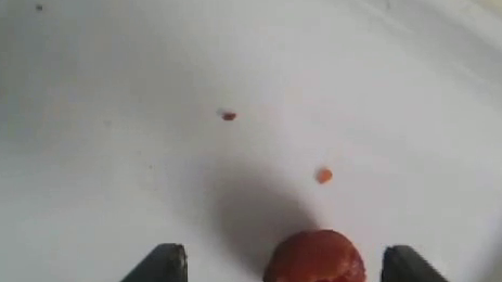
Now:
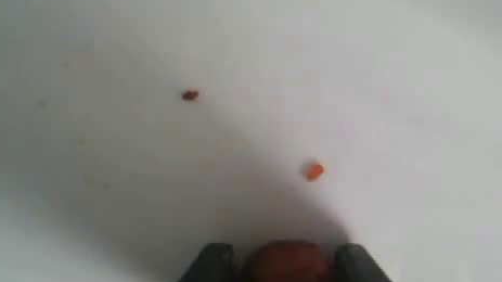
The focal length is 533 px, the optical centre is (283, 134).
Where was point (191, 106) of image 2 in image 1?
[230, 125]
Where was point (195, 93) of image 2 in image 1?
[234, 115]
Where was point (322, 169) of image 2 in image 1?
[331, 174]
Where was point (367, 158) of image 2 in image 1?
[364, 166]
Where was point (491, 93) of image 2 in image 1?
[455, 117]
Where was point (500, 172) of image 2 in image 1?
[461, 176]
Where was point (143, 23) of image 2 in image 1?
[194, 60]
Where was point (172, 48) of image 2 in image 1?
[217, 80]
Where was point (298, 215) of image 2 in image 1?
[311, 210]
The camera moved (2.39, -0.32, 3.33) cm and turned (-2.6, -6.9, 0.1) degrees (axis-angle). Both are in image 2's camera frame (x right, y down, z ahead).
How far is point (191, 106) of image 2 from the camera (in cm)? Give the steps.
Same point in image 1: (230, 125)
Lens distortion: small
With the camera's turn undone = (230, 125) rotated by (2.6, 6.9, -0.1) degrees = (294, 101)
Shift in x = 294 - 191 = 103 px
Pixels from centre = 294 - 283 = 11 px
Depth = (focal length × move right - pixels from centre × move ahead) / shift = (533 × 2.39 - 11 × 3.33) / 103 = (1273.87 - 36.63) / 103 = 1237.24 / 103 = 12.0 cm
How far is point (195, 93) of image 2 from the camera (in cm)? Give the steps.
Same point in image 1: (234, 115)
Lens distortion: small
With the camera's turn undone = (234, 115) rotated by (2.6, 6.9, -0.1) degrees = (298, 91)
Shift in x = 298 - 195 = 103 px
Pixels from centre = 298 - 283 = 15 px
Depth = (focal length × move right - pixels from centre × move ahead) / shift = (533 × 2.39 - 15 × 3.33) / 103 = (1273.87 - 49.95) / 103 = 1223.92 / 103 = 11.9 cm
